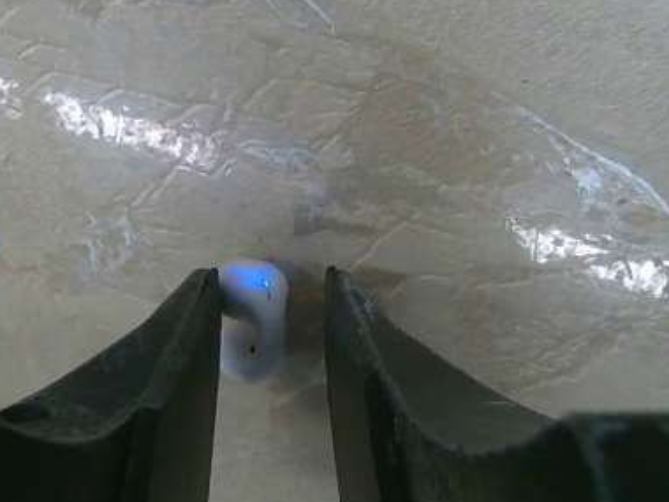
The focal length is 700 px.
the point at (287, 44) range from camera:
142 mm
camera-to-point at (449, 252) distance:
152 mm
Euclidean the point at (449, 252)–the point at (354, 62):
45 mm
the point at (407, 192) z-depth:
149 mm
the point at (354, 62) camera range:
141 mm
